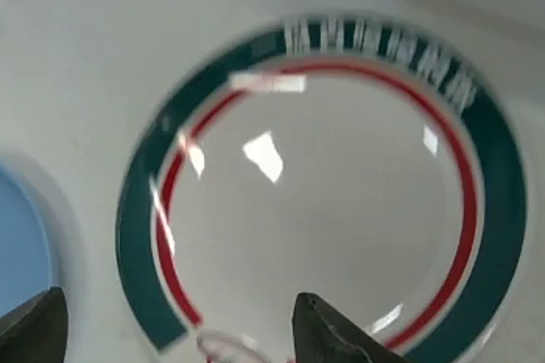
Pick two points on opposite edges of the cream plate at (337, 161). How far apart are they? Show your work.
Real size ≈ 19.5 cm
Edges: (122, 281), (515, 146)
Apparent size = sqrt((515 - 122)^2 + (281 - 146)^2) = 416 px
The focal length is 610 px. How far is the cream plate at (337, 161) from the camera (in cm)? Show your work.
Depth = focal length * real size / apparent size = 610 * 19.5 / 416 = 28.6 cm
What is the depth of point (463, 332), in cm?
25.0
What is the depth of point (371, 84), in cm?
30.0
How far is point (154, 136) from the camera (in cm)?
33.4
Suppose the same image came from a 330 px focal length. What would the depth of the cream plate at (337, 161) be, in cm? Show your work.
Depth = focal length * real size / apparent size = 330 * 19.5 / 416 = 15.5 cm
